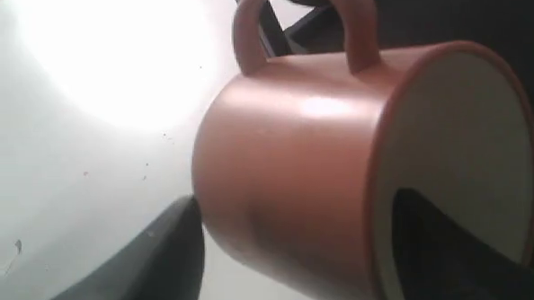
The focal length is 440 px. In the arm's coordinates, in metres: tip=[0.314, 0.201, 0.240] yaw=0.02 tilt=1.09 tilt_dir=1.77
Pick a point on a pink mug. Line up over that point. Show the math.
Pink mug: pixel (288, 173)
Where the gripper would land: (292, 233)
Error right in the picture ≈ 0.003 m
Error up in the picture ≈ 0.010 m
Picture right, in the arm's axes = (cos(yaw), sin(yaw)) = (cos(0.02), sin(0.02)) = (1.000, 0.020)
Picture up, in the arm's axes = (-sin(yaw), cos(yaw)) = (-0.020, 1.000)
Move = error right · picture right + error up · picture up = 0.003 · (1.000, 0.020) + 0.010 · (-0.020, 1.000) = (0.003, 0.010) m
Target = tip + move = (0.314, 0.201) + (0.003, 0.010) = (0.317, 0.211) m
Length of the move = √(0.003² + 0.010²) = 0.010 m
Lined up before moving (within 0.02 m)? 0.010 < 0.02, so yes
